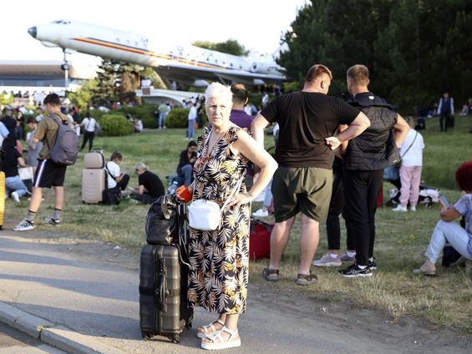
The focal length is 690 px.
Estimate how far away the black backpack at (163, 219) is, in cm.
516.0
